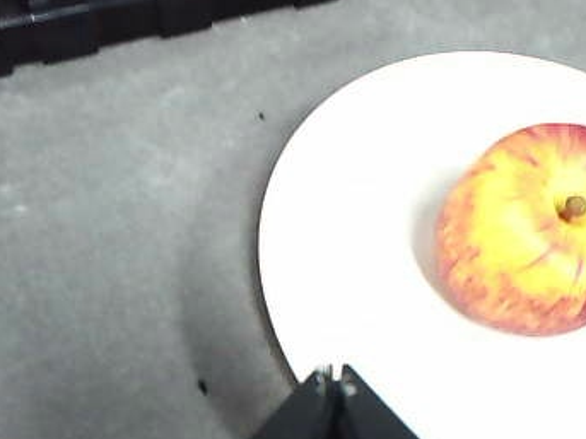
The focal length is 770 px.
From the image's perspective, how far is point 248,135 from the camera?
326mm

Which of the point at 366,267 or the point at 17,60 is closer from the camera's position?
the point at 366,267

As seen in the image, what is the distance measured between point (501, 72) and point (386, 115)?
5.5 cm

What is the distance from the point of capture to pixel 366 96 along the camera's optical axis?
316 mm

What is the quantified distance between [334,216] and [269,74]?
0.084 metres

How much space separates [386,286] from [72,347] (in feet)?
0.370

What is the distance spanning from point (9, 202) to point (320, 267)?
118 millimetres

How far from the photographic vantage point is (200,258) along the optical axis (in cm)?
29.2

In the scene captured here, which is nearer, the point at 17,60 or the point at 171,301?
the point at 171,301

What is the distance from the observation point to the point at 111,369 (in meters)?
0.264

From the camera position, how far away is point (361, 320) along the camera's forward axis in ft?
0.912

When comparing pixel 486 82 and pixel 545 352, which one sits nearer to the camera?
pixel 545 352

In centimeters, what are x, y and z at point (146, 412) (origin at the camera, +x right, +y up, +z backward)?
(-4.8, -6.4, -25.8)

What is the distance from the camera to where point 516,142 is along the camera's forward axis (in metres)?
0.260

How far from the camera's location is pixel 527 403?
269 mm

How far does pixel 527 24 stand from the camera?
1.253ft

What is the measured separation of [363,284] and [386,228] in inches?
1.09

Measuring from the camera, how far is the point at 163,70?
1.113 ft

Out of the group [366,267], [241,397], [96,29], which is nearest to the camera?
[241,397]

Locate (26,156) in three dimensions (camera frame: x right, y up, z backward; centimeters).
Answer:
(-10.3, 2.4, -30.7)

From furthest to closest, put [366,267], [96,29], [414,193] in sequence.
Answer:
[96,29], [414,193], [366,267]

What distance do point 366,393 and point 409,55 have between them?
271 mm

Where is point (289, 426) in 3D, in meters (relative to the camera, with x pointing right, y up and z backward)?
(0.000, -0.028, -0.105)
